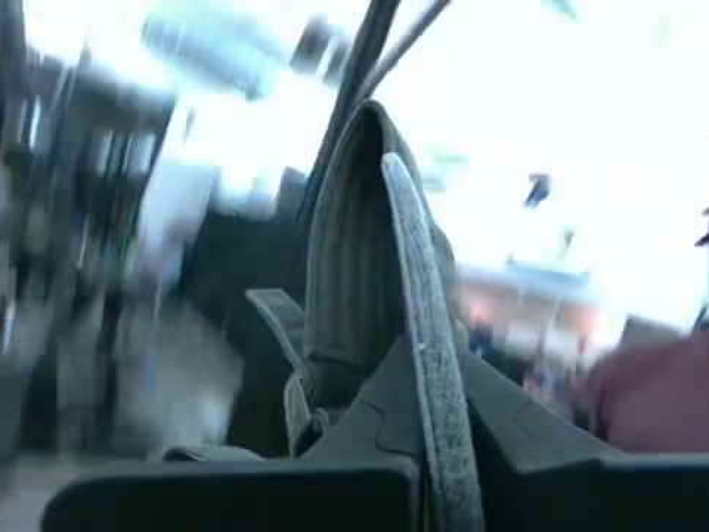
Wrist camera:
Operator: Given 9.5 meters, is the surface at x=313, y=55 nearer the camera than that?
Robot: yes
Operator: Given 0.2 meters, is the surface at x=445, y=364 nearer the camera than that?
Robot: yes
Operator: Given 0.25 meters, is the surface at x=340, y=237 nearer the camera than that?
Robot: yes
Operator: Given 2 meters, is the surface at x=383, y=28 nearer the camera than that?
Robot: yes
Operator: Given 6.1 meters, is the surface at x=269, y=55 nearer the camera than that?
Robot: yes
